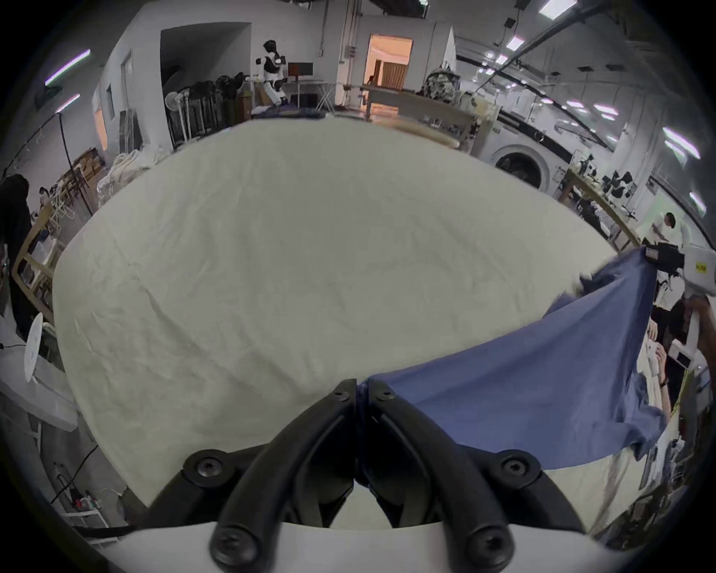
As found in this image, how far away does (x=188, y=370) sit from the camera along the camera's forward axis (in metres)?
0.14

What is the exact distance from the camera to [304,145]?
44.0 cm

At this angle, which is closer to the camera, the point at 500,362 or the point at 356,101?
the point at 500,362

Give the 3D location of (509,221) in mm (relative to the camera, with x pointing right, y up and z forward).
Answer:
(330, 145, 375)

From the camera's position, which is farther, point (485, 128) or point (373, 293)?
point (485, 128)

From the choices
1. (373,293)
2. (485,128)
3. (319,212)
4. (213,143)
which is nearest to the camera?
(373,293)

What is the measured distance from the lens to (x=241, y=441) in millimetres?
119

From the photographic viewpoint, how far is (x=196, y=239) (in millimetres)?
224

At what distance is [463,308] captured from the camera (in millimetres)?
223

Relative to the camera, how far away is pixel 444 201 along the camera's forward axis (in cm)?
35.9

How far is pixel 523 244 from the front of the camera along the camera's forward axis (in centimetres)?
33.2

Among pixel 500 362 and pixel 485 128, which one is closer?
pixel 500 362

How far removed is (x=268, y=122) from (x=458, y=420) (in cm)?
95.8

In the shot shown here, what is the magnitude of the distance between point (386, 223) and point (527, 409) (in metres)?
0.28

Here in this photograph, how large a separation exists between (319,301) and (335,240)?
0.09 m

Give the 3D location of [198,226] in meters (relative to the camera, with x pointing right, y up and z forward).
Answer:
(-0.224, 0.084, 0.236)

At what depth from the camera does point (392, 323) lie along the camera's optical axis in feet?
0.66

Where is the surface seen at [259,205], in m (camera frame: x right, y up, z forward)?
(-0.146, 0.120, 0.277)

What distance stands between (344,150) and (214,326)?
0.47 metres

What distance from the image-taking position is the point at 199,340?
0.16 metres

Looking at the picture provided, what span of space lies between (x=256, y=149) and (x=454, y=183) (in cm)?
48.6

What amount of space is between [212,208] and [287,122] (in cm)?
59.2

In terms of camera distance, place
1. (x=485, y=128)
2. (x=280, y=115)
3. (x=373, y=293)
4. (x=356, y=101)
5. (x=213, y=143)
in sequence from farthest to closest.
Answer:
(x=356, y=101), (x=485, y=128), (x=280, y=115), (x=213, y=143), (x=373, y=293)
